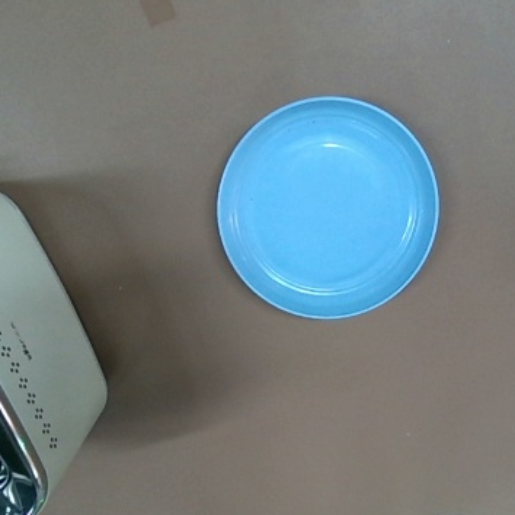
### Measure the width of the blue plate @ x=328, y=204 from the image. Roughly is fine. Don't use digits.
twenty centimetres

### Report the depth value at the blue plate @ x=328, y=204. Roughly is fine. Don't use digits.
fifty-two centimetres

